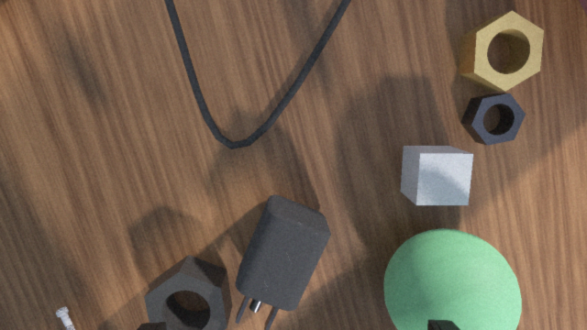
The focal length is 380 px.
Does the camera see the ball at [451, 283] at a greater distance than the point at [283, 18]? Nope.
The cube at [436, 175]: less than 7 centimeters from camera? Nope.
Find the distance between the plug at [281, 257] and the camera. Approx. 14.3 centimeters.
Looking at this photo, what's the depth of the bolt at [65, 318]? Approx. 17.1 centimeters.
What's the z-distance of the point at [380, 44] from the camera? Approx. 15.5 centimeters.
